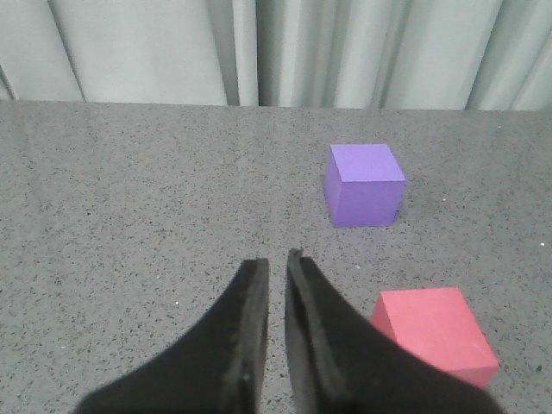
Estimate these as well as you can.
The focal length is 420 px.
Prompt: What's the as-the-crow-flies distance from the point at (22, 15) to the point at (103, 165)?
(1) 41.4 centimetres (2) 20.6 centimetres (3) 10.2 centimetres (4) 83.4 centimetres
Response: 2

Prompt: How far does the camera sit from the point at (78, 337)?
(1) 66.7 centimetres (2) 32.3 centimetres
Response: 2

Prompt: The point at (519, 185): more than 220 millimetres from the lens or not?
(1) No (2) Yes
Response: 2

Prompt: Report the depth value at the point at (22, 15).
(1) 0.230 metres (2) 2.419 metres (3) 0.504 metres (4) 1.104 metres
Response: 3

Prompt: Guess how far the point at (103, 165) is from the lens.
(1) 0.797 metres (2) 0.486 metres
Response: 2

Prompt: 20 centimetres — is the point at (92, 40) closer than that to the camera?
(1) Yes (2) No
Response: 2

